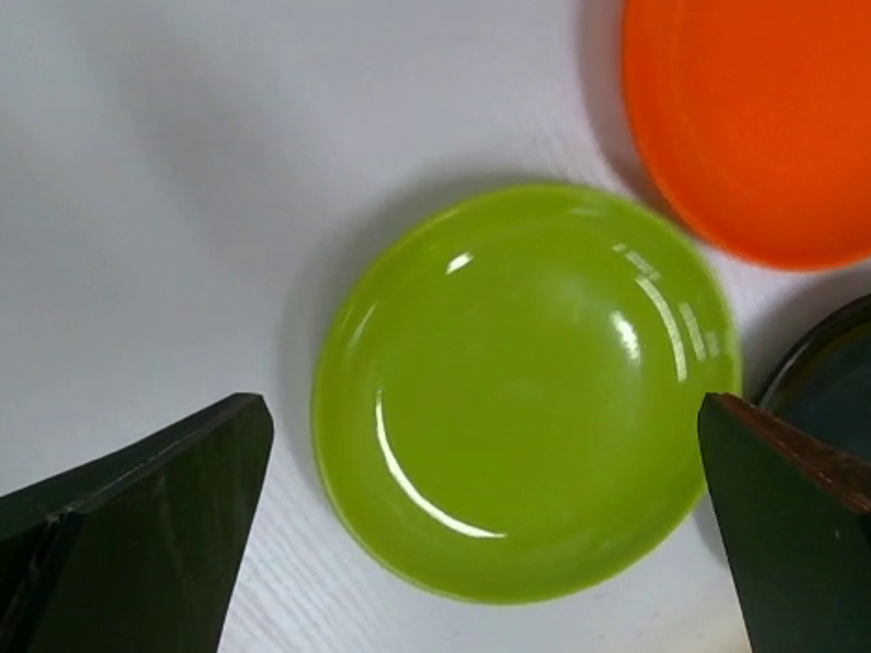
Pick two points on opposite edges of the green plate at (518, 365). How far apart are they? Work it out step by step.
Real size ≈ 15.1 cm
Edge pixels: (452, 595), (590, 190)
Size in pixels = √((590 − 452)² + (595 − 190)²) = 428 px
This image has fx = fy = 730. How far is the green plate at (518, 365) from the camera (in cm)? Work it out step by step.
Depth = focal length × real size ÷ size in pixels = 730 × 15.1 ÷ 428 = 25.8 cm
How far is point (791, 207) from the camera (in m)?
0.263
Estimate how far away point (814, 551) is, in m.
0.096
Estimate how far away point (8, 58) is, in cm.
19.5
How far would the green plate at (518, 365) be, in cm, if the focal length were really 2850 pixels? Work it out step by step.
Depth = focal length × real size ÷ size in pixels = 2850 × 15.1 ÷ 428 = 100.5 cm
